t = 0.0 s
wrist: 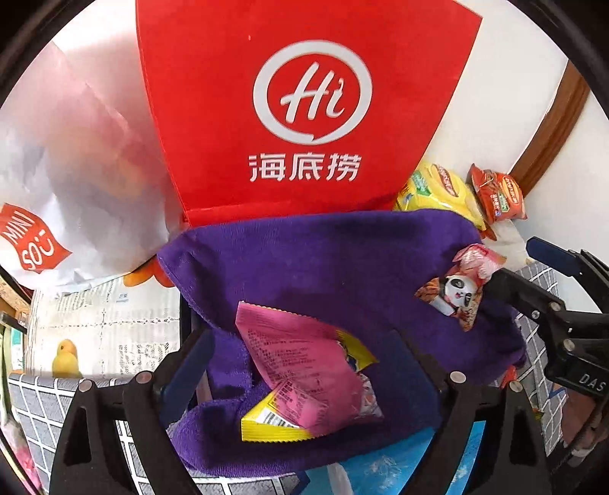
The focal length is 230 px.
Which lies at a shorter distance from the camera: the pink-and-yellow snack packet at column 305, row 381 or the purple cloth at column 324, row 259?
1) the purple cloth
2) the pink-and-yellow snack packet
2)
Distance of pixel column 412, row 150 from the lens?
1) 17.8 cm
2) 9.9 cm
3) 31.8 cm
1)
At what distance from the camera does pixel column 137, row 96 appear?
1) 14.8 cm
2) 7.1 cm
1)
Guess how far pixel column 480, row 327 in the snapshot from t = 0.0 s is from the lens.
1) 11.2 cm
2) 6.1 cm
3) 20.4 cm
3)
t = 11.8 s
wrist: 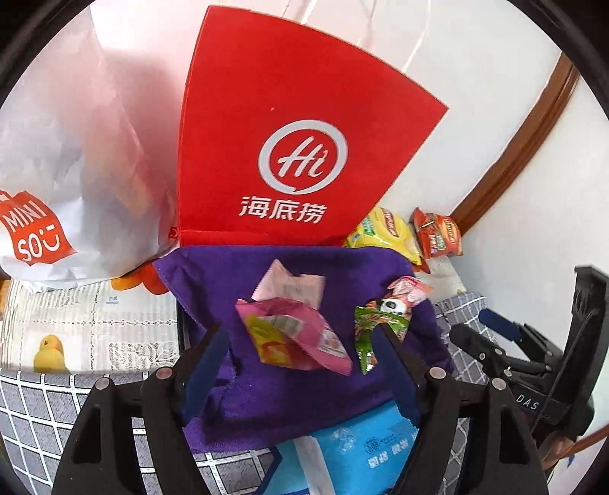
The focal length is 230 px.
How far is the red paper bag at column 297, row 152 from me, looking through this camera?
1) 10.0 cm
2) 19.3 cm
2)
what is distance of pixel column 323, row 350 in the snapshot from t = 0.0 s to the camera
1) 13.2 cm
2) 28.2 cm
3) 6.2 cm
1)
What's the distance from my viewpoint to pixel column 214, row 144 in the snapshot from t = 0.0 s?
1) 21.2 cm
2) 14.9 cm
2)
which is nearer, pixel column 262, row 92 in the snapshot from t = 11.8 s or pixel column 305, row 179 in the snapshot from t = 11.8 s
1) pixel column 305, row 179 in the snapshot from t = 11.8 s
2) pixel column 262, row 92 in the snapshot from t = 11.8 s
2)
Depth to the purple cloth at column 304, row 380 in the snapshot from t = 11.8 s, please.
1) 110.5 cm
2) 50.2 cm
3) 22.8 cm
3)
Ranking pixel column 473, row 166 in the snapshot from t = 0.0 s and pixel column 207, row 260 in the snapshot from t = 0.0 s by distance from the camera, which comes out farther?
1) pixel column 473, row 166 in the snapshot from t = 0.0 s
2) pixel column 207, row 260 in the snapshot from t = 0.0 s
1)
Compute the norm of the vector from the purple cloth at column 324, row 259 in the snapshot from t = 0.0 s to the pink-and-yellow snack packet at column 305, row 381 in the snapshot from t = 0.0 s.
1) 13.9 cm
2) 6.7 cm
1)
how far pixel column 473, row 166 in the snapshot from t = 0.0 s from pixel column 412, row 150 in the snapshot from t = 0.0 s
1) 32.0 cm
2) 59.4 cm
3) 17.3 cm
1)
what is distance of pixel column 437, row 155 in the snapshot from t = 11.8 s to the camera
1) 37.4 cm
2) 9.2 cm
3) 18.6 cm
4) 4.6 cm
1)
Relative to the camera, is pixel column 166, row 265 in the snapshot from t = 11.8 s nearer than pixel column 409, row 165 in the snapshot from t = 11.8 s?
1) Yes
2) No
1)
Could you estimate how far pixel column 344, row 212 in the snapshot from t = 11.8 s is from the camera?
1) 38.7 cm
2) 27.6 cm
2)
